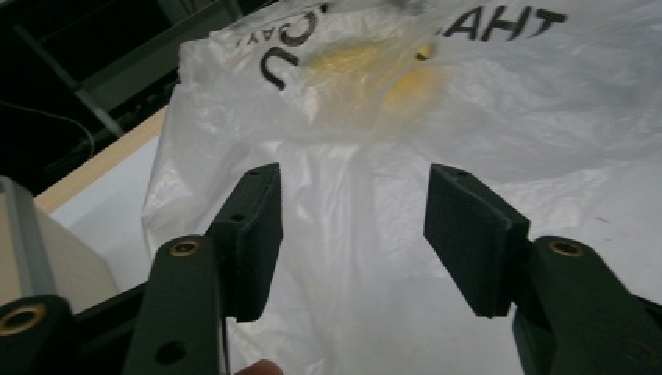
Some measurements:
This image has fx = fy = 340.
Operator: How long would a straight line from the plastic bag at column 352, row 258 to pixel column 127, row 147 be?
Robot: ~352 mm
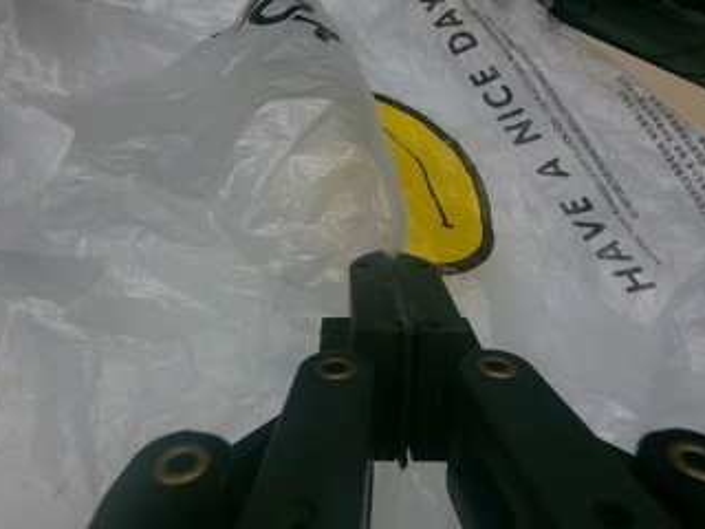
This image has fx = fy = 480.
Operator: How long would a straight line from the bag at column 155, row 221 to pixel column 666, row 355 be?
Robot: ~246 mm
